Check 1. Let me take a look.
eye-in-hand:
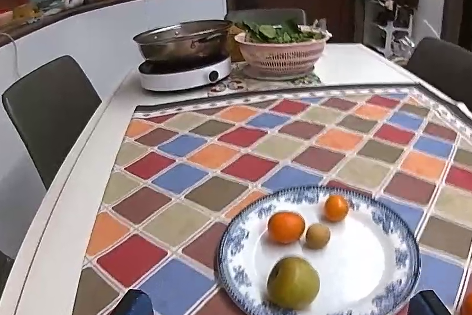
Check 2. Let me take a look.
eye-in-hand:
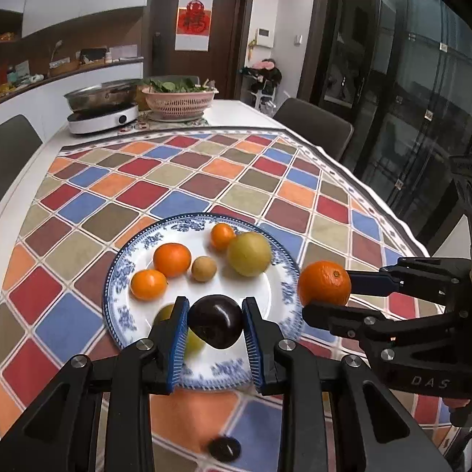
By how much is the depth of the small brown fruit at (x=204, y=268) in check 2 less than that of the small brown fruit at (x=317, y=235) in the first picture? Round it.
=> 14 cm
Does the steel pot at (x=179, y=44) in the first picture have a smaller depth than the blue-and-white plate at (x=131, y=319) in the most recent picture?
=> no
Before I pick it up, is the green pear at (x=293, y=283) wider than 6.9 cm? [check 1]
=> no
